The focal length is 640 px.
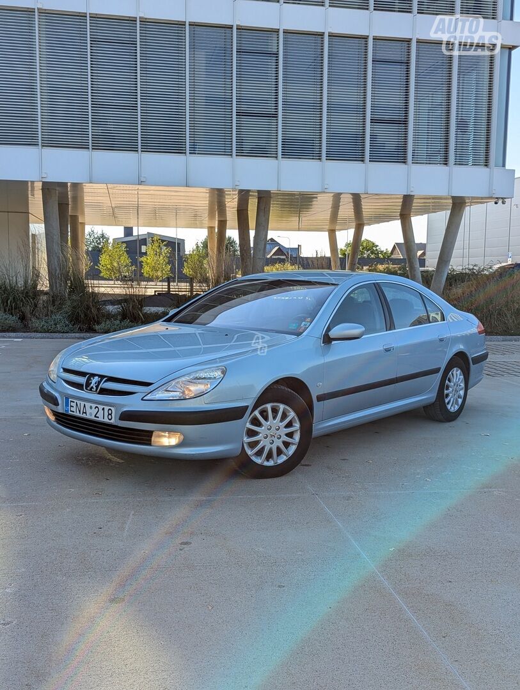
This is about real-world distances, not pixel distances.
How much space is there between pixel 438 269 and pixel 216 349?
15.4 m

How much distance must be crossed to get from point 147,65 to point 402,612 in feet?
50.8

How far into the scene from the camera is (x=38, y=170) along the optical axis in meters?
15.2

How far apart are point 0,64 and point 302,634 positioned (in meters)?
15.8

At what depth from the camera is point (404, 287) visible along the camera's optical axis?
20.3 ft

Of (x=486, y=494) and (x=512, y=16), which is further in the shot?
(x=512, y=16)

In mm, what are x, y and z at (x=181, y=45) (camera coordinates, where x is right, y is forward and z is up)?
(-1924, 15805, 7387)

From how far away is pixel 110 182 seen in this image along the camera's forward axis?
15734mm

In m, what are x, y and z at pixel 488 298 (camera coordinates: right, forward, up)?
(5.49, 15.38, 1.11)

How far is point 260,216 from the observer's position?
17.7 m

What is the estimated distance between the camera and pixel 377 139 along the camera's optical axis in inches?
670

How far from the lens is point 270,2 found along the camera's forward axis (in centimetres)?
1592

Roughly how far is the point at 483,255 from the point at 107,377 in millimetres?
67213

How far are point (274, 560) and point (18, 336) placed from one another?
1098cm

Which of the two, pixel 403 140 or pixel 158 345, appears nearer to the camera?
pixel 158 345

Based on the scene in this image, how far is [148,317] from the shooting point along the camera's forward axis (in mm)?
14195

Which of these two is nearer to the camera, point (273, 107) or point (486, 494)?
point (486, 494)

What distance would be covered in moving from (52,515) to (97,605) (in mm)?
1167

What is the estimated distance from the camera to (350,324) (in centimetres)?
505

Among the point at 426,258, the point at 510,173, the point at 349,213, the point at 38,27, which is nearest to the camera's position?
the point at 38,27

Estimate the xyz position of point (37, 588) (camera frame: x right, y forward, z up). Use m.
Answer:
(-1.07, 3.07, -1.16)

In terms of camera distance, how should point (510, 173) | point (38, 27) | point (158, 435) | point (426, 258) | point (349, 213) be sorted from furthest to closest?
point (426, 258)
point (349, 213)
point (510, 173)
point (38, 27)
point (158, 435)

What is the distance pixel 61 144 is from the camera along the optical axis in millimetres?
15352
